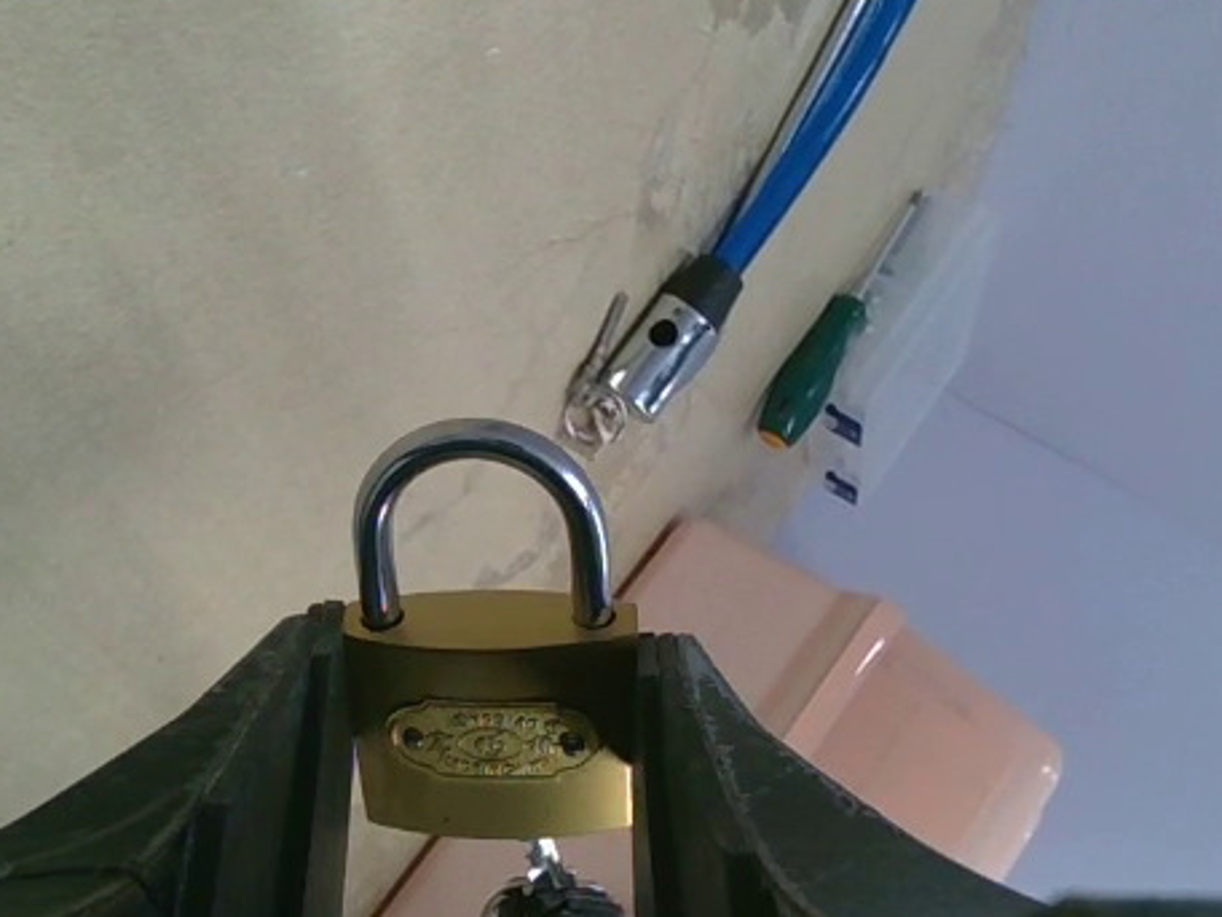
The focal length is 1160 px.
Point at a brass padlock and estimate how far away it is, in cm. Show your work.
Location: (491, 682)
Endpoints: (491, 422), (491, 837)
Apparent size = 837 − 422 = 415 px
True size ≈ 4.8 cm
Distance from the camera = focal length × true size ÷ apparent size = 1160 × 4.8 ÷ 415 = 13.4 cm
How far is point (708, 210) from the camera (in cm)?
40.5
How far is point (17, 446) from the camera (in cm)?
20.5
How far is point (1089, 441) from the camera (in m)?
0.857
